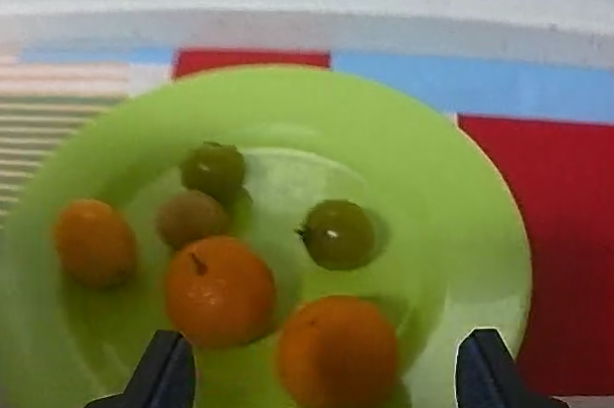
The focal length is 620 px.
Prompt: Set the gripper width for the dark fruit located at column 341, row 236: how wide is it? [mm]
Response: Approximately 28 millimetres.

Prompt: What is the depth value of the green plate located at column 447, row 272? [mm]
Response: Looks like 231 millimetres.

